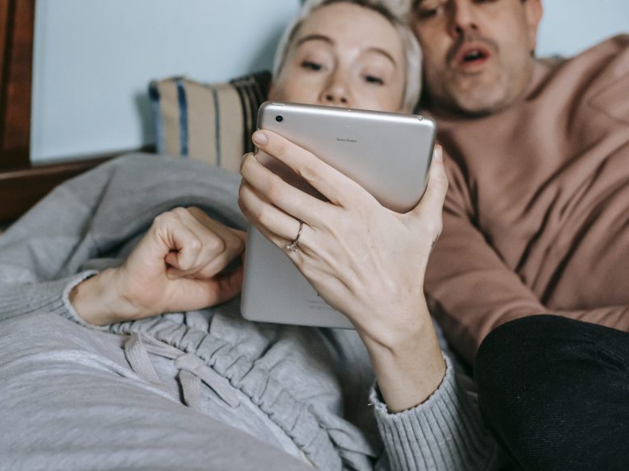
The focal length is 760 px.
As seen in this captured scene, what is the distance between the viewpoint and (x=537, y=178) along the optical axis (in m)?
1.38

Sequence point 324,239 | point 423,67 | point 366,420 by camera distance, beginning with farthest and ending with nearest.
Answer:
point 423,67 > point 366,420 > point 324,239

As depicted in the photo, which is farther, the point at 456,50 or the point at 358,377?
the point at 456,50

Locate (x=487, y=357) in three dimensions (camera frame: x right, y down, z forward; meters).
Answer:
(0.20, 0.14, 0.87)

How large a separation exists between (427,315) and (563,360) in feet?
0.51

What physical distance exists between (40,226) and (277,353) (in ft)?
1.59

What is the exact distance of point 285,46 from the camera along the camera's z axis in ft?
4.64

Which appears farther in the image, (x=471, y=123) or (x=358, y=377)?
(x=471, y=123)

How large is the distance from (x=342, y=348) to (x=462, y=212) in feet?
1.39

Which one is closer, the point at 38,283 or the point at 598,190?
the point at 38,283

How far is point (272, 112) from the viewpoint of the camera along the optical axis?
781 millimetres

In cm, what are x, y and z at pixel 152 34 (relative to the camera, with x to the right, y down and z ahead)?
(-32, -40, 151)

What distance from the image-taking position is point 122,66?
149 centimetres

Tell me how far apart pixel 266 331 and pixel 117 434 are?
1.30 feet

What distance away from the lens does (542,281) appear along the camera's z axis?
4.35 ft

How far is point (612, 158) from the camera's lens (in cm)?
134

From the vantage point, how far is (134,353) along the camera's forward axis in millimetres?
916

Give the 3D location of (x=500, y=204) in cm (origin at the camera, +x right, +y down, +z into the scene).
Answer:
(34, -6, 137)

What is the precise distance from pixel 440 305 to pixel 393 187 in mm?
450

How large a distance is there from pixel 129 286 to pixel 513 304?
59 cm

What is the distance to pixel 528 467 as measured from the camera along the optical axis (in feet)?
2.54

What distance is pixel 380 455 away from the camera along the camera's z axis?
100cm

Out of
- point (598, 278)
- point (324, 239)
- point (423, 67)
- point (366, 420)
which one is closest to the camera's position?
point (324, 239)
